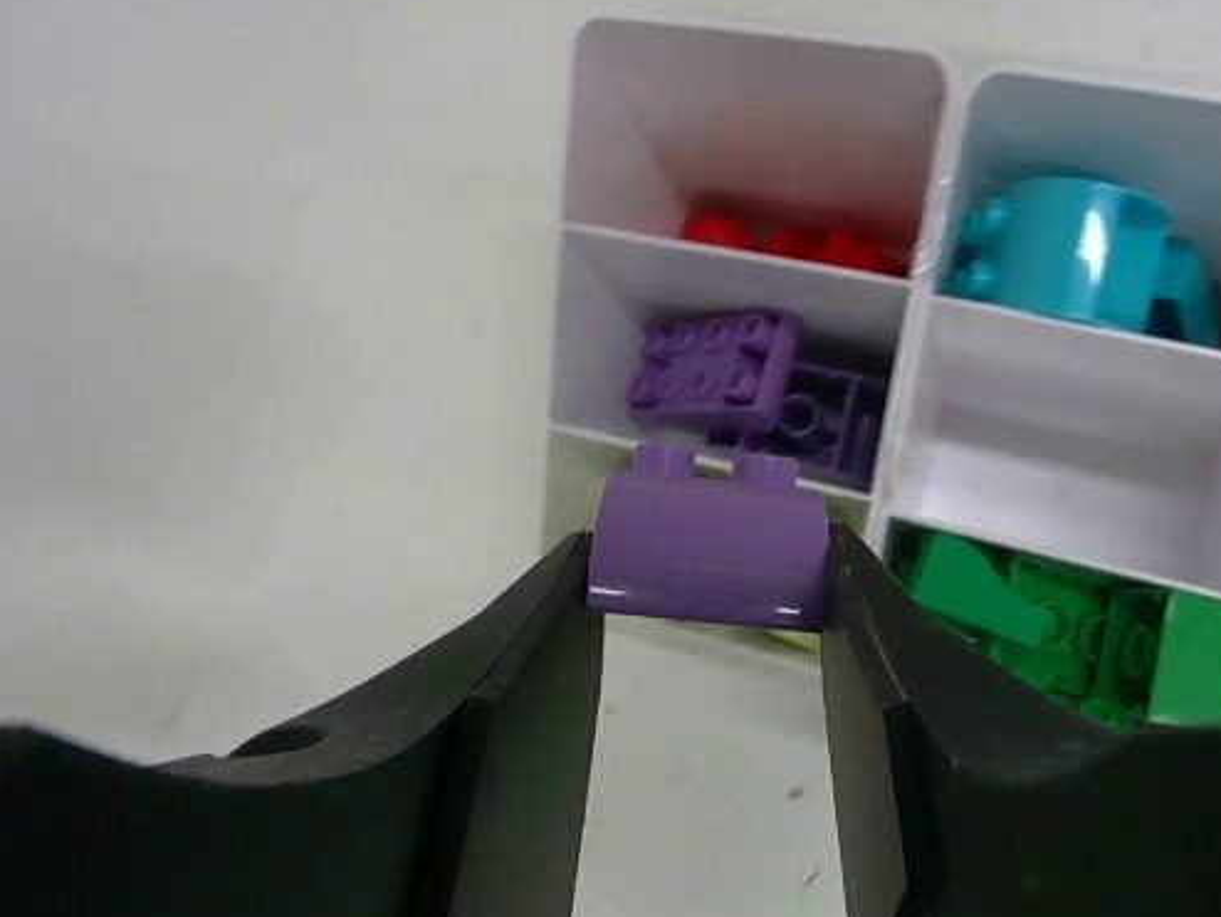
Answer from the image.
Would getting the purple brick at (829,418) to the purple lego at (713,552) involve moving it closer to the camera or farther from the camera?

Closer.

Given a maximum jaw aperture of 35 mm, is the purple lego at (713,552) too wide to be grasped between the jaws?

No.

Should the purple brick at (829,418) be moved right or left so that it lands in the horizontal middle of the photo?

Left.

